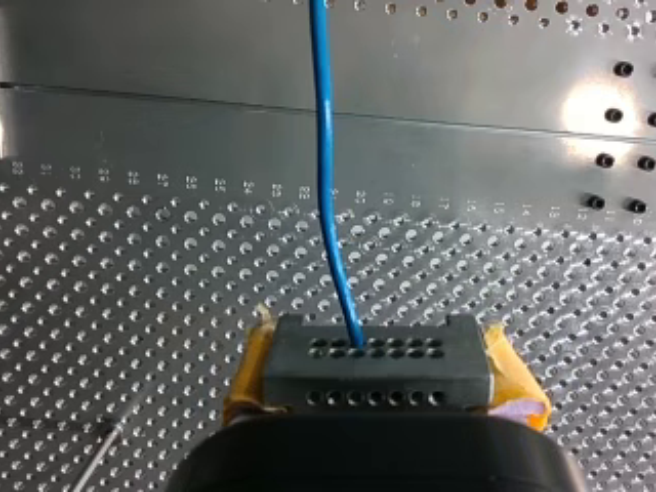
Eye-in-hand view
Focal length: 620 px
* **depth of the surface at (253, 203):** 445 millimetres
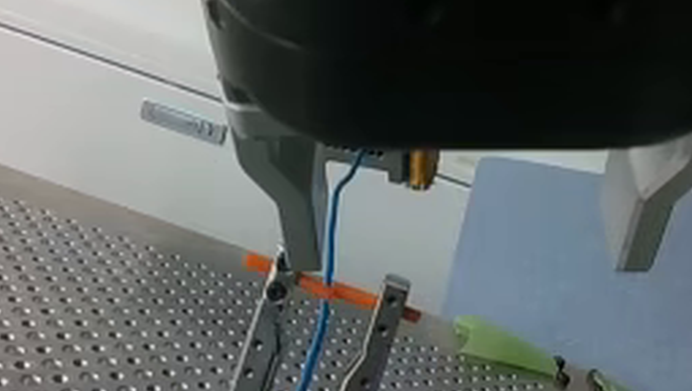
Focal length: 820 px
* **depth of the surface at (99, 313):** 499 millimetres
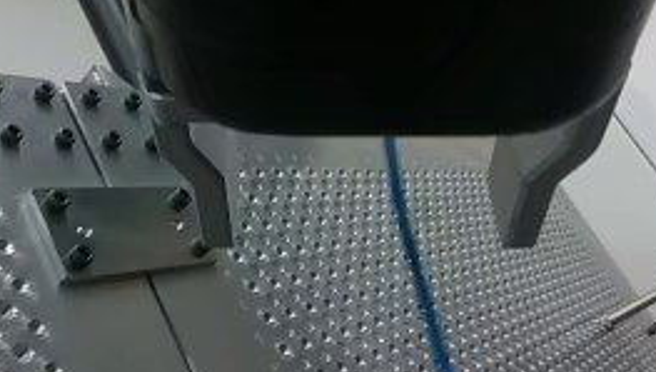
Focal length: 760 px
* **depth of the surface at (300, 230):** 500 millimetres
